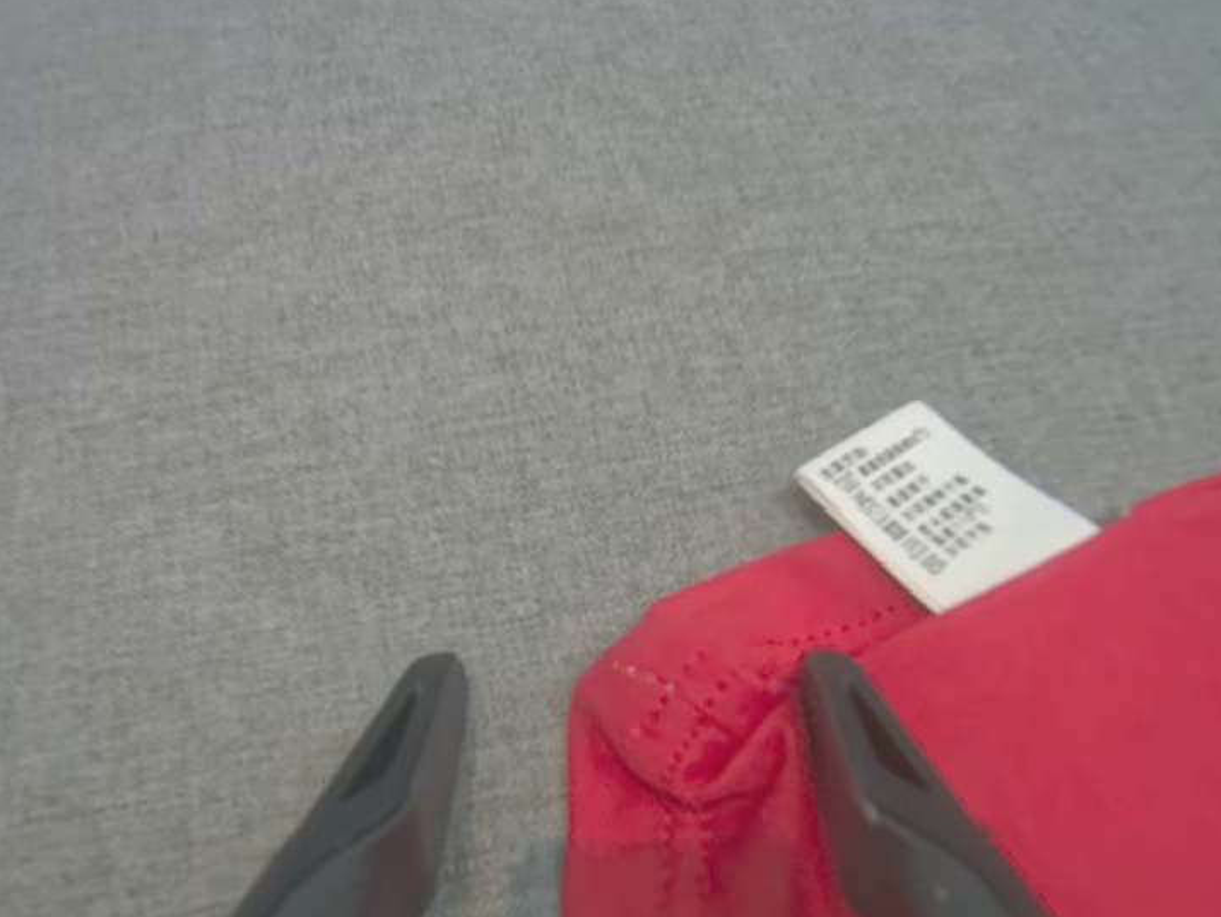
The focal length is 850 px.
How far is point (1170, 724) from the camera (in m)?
0.100
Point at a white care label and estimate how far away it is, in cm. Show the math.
Position in the image: (946, 503)
Edges: (836, 443), (1021, 572)
Size in the image = sqrt((1021 - 836)^2 + (572 - 443)^2) = 226 px
Real size: about 3.0 cm
Depth = focal length * real size / size in the image = 850 * 3.0 / 226 = 11.3 cm
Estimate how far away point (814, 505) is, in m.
0.119
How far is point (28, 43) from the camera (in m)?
0.158
